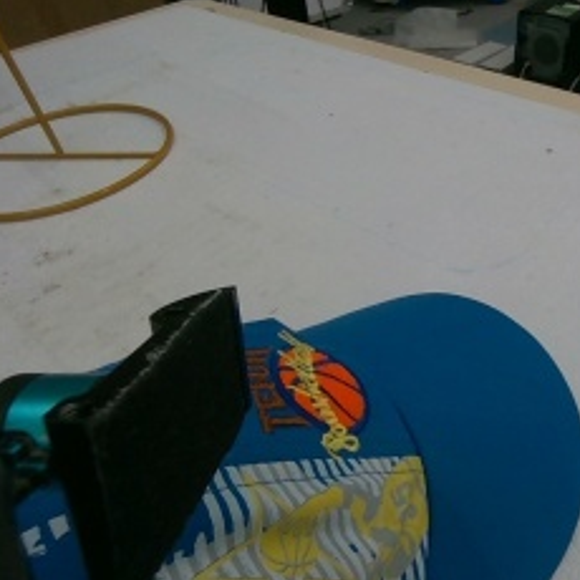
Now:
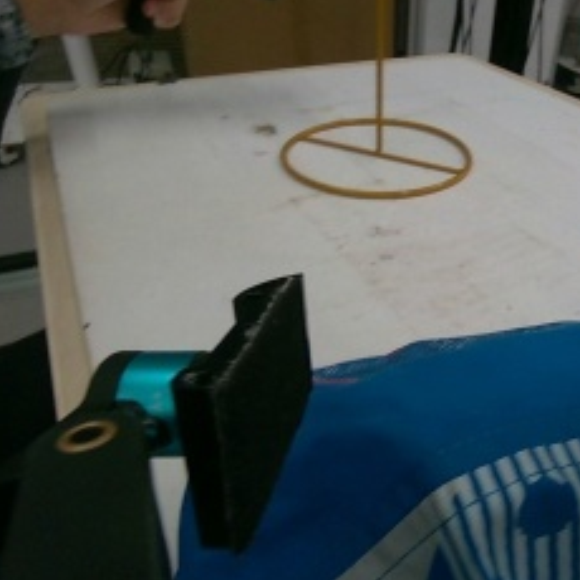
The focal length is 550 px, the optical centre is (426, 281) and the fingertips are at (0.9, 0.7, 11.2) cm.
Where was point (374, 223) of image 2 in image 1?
[43, 247]
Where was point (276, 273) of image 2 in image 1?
out of view
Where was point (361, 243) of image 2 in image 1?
[23, 278]
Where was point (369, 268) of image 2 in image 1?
[28, 308]
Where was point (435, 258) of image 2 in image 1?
[110, 273]
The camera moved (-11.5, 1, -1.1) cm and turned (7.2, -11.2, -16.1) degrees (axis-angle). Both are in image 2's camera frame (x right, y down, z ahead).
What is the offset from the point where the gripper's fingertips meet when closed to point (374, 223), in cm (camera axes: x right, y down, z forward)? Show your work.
In image 1: (43, 247)
Lens distortion: small
Without the rotation = (43, 247) rotated by (-7.2, 11.2, 16.1) degrees = (199, 236)
Disparity in x = 199 - 374 = -175 px
Pixels from centre = 199 - 426 = -227 px
Depth = (focal length · move right - pixels from centre · move ahead) / disparity = (550 · (-11.5) - (-227) · (-1.1)) / (-175) = (-6325 - 249.7) / (-175) = -6574.7 / (-175) = 37.6 cm
Right of the camera = (x - centre x) · depth / focal length = (374 - 426) · 37.6 / 550 = -3.6 cm
Down from the camera = (y - centre y) · depth / focal length = (223 - 281) · 37.6 / 550 = -4.0 cm
Offset = (right, down, depth) - fingertips = (-3.6, -4.0, 37.6) - (0.9, 0.7, 11.2) = (-4.5, -4.7, 26.4) cm
Between the fingers? no
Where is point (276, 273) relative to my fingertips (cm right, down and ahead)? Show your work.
In image 1: out of view, so can't triangulate
Depth ≈ 31.5 cm
Right of the camera = (x - centre x) · depth / focal length = (276 - 426) · 31.5 / 550 = -8.6 cm
Down from the camera = (y - centre y) · depth / focal length = (273 - 281) · 31.5 / 550 = -0.5 cm
Offset = (right, down, depth) - fingertips = (-8.6, -0.5, 31.5) - (0.9, 0.7, 11.2) = (-9.5, -1.2, 20.3) cm
Between the fingers? no
